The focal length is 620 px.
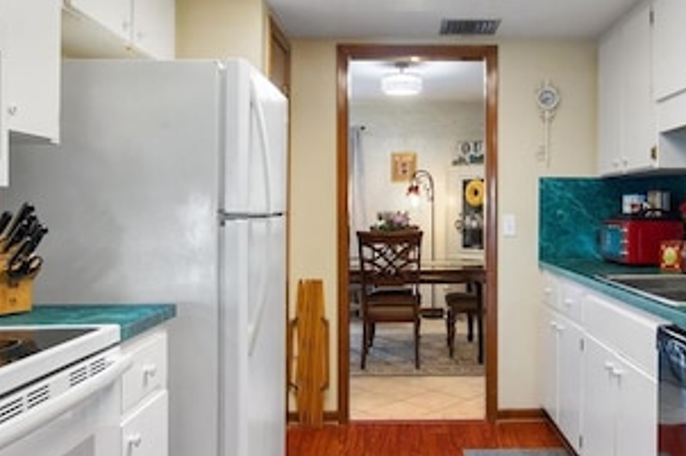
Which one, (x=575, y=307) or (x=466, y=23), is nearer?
(x=575, y=307)

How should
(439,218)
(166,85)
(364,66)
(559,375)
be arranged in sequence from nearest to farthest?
(166,85)
(559,375)
(364,66)
(439,218)

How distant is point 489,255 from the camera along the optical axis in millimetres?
3486

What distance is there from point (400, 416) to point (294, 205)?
140 centimetres

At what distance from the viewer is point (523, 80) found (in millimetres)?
3461

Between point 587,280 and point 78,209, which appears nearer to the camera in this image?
point 78,209

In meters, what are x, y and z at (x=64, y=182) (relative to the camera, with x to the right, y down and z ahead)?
(-0.85, -0.14, 2.08)

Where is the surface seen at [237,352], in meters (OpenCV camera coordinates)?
(-0.32, 0.40, 2.06)

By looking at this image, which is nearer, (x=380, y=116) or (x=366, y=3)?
(x=366, y=3)

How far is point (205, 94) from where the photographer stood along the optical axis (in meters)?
2.05

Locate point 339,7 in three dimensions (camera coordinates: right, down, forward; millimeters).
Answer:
(2, -1070, 3021)

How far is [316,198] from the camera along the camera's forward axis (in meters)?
3.57

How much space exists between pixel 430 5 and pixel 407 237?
88.5 inches

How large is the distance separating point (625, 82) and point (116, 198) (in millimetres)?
2373

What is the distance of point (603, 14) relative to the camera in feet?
9.75

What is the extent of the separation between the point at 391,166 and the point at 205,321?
5172 mm

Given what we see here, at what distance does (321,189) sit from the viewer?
11.7ft

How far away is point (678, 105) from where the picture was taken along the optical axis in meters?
2.36

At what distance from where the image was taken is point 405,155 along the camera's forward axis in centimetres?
701

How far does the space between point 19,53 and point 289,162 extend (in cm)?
188

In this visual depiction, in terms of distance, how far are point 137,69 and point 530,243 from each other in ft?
7.54

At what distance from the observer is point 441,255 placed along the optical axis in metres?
7.01

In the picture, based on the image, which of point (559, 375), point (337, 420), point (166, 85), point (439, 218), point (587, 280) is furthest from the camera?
point (439, 218)
